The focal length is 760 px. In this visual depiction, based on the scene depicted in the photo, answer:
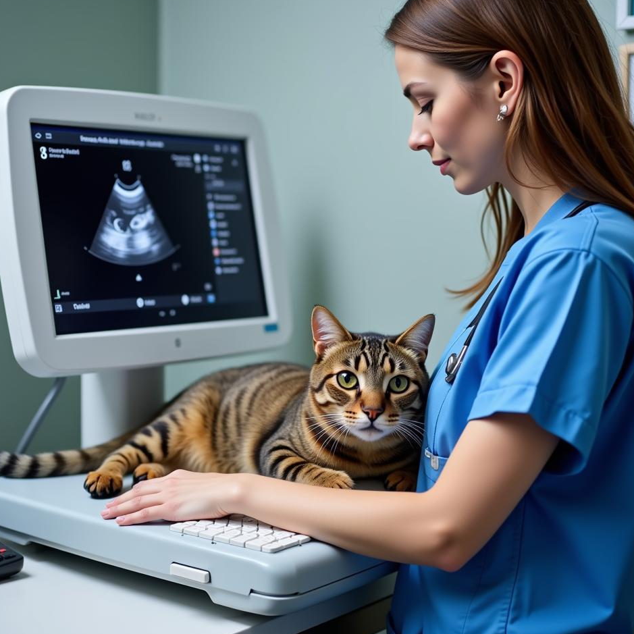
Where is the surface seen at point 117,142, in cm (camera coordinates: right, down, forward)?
(-34, -30, 130)

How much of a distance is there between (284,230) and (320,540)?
0.98 m

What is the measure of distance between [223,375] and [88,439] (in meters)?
0.28

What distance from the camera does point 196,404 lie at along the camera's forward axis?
1371 mm

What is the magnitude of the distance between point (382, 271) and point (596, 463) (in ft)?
2.61

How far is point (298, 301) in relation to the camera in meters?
1.73

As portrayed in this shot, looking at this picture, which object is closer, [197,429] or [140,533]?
[140,533]

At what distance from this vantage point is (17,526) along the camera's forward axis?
109 centimetres

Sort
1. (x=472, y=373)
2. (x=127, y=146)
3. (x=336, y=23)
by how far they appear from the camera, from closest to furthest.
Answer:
(x=472, y=373), (x=127, y=146), (x=336, y=23)

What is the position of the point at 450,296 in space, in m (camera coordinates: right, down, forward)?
(0.26, -0.04, 1.47)

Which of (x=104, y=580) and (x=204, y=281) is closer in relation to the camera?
(x=104, y=580)

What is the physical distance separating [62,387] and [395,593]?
0.89m

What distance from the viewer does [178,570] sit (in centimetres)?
88

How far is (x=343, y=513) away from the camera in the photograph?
33.7 inches

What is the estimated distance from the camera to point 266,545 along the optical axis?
0.85 m

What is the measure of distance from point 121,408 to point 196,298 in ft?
0.82

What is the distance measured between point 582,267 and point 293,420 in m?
0.57

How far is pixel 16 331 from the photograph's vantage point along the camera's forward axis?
1.14 metres

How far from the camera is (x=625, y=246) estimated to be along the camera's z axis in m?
0.80

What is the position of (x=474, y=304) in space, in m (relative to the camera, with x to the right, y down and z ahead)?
(0.23, -0.02, 1.10)

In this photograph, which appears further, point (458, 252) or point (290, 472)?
point (458, 252)

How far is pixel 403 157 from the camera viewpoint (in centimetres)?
152

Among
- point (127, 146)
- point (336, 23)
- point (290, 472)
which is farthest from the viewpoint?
point (336, 23)
